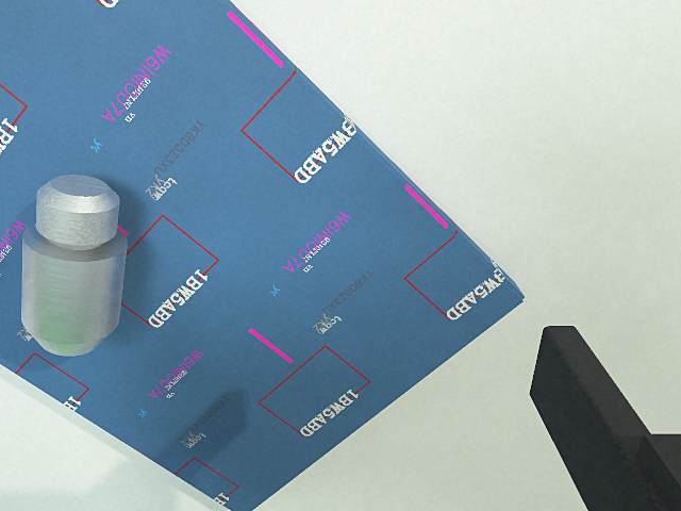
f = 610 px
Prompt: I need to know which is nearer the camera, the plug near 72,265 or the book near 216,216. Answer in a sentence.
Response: Measured from the camera, the closer of the plug near 72,265 and the book near 216,216 is the plug.

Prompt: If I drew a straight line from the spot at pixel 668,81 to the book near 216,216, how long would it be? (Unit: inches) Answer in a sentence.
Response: Measured point to point, the spot at pixel 668,81 and the book near 216,216 are 4.8 in apart.

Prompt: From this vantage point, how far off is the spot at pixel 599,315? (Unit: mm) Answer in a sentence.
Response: Looking through the camera, the spot at pixel 599,315 is about 196 mm away.

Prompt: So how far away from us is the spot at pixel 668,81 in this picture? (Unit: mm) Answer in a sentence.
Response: Along the camera's viewing axis, the spot at pixel 668,81 is 164 mm out.

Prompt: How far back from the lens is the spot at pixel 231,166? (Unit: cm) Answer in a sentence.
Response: The estimated depth of the spot at pixel 231,166 from the camera is 15.4 cm.

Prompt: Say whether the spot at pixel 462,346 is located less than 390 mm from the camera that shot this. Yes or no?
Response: yes

